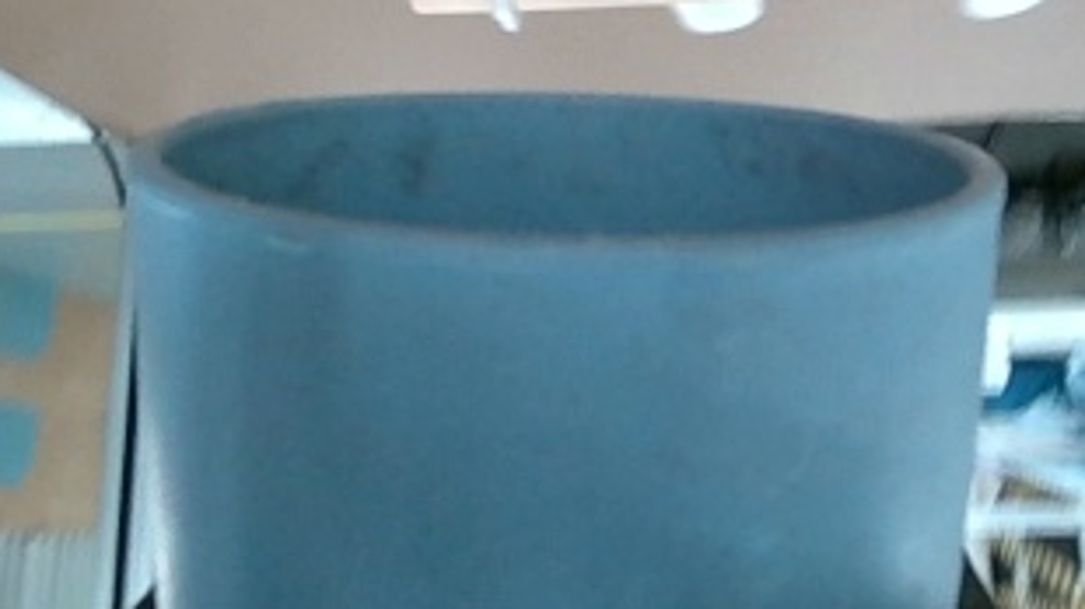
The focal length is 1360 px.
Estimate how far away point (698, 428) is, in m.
0.088
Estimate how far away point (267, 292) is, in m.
0.089
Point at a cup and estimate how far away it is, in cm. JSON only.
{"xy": [565, 460], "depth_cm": 8.7}
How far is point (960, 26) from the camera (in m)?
0.770
